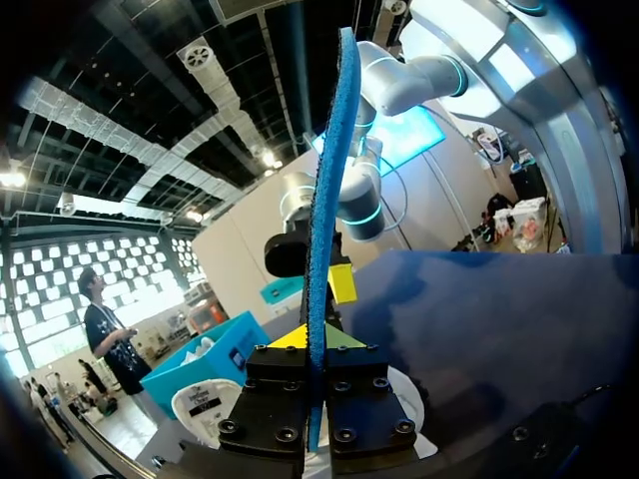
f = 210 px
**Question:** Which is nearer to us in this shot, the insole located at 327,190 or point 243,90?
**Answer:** insole located at 327,190

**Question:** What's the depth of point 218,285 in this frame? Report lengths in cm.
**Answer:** 251.0

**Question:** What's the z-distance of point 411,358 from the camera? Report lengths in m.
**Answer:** 0.260

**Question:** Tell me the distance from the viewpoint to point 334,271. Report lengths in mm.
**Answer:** 216

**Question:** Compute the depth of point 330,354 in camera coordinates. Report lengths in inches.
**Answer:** 3.1

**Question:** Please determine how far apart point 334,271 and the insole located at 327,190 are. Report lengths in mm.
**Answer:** 155

